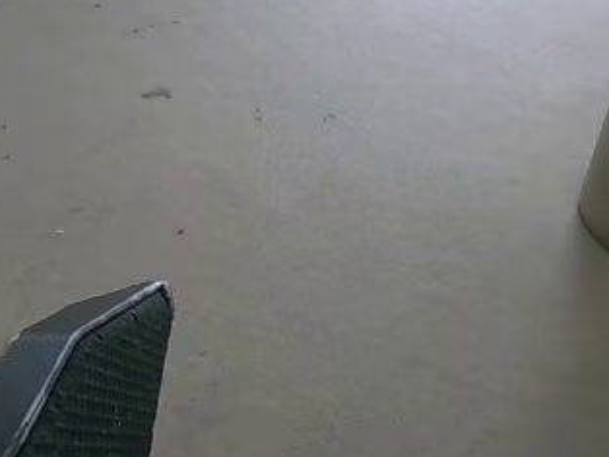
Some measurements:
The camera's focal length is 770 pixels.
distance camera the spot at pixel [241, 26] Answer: 28.6 cm
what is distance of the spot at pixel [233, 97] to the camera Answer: 25.5 cm
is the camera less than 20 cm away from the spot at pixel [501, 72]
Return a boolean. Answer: False
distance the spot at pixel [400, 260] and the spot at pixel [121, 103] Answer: 10.4 cm
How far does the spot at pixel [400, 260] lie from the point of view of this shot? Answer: 20.9 cm
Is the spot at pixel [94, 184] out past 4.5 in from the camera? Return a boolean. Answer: True
